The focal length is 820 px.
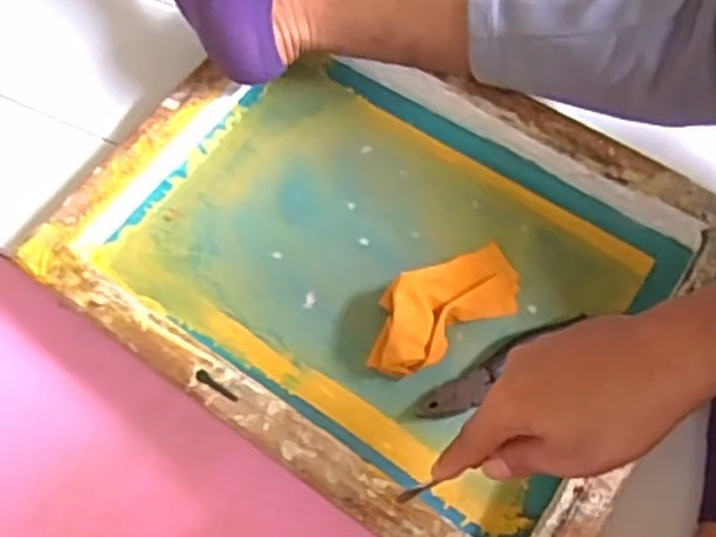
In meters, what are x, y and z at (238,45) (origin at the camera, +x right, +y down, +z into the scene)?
(-0.095, -0.177, 0.650)

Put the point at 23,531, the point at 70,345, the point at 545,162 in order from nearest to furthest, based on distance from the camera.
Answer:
the point at 23,531, the point at 70,345, the point at 545,162

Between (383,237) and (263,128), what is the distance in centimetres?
14.6

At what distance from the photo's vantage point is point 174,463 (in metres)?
0.569

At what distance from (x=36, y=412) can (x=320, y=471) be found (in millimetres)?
217

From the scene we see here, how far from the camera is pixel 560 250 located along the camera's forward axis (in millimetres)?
651

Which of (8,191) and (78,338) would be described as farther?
(8,191)

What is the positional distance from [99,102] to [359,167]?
0.238 metres

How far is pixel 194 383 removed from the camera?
0.565 meters

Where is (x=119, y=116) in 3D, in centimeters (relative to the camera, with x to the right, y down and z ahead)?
(-20.7, -13.2, 70.5)

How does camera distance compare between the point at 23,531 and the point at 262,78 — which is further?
the point at 262,78

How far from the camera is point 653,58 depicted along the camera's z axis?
571 mm

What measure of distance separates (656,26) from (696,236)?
166 mm

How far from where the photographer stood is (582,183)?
67.1 cm

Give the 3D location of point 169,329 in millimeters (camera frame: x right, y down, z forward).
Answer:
(-136, 44, 583)

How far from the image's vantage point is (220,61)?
2.167 feet

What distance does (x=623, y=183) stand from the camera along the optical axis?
2.109 ft

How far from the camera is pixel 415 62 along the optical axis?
26.21 inches

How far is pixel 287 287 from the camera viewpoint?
641mm

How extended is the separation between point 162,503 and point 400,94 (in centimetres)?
40.3

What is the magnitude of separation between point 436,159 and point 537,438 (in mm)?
319

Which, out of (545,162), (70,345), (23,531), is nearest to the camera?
(23,531)

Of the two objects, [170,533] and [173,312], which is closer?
[170,533]
